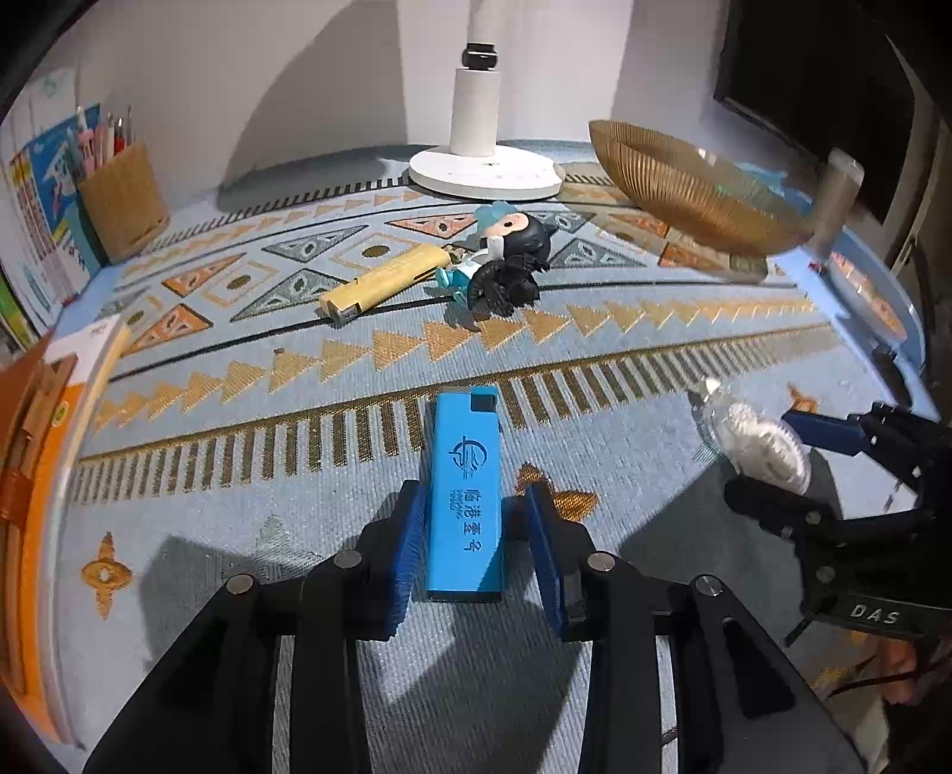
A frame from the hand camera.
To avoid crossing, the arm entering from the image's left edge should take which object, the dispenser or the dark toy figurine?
the dark toy figurine
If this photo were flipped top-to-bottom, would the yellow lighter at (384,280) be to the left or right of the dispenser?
left
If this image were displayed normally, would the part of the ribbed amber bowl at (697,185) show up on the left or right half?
right
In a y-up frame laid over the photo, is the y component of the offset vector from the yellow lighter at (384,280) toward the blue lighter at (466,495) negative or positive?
negative
